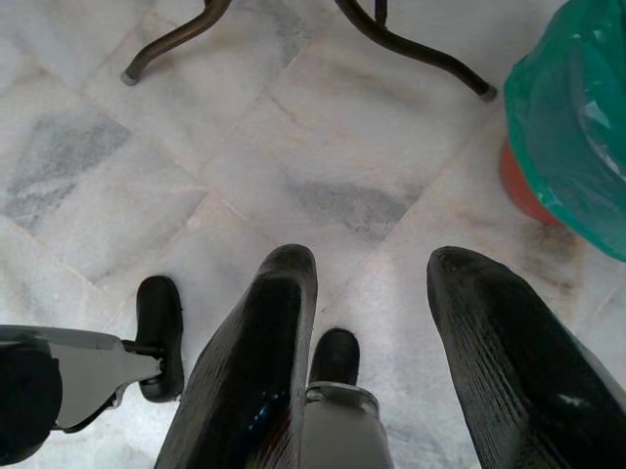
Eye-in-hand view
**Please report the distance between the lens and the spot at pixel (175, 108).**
27.7 in

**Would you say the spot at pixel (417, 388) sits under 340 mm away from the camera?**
No

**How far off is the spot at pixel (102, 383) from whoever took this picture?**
16.3 in

